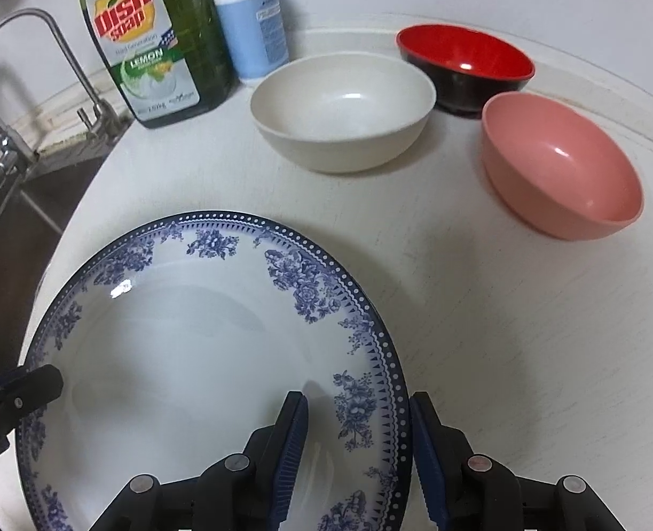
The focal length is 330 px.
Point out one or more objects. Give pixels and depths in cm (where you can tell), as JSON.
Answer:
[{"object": "pink bowl", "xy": [560, 162], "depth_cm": 20.3}, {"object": "red bowl", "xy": [463, 63], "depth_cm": 26.1}, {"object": "white counter", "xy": [564, 373], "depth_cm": 14.5}, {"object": "pump bottle", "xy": [251, 13]}, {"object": "soap bottle", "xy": [155, 34]}, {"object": "cream bowl", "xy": [344, 110], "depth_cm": 25.2}]

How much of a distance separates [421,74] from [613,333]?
0.740 ft

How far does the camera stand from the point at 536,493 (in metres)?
0.055

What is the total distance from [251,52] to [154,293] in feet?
0.823

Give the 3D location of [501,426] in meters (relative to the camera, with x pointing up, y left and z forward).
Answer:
(-0.081, -0.090, 0.137)

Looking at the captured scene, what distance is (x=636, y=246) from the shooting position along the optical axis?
7.10 inches

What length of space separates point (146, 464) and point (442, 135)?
0.302 metres

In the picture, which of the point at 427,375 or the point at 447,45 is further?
the point at 447,45

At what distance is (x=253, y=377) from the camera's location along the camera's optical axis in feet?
0.452

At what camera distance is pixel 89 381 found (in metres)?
0.141

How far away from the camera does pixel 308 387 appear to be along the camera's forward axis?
0.124 m

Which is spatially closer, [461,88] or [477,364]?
[477,364]

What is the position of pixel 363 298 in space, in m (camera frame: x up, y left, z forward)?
(-0.013, -0.015, 0.128)

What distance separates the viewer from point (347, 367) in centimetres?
12.0

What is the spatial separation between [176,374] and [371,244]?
0.435 ft

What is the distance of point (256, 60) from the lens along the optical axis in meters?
0.279

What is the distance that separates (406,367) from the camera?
160 mm

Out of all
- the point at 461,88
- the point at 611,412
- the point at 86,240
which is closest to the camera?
the point at 611,412
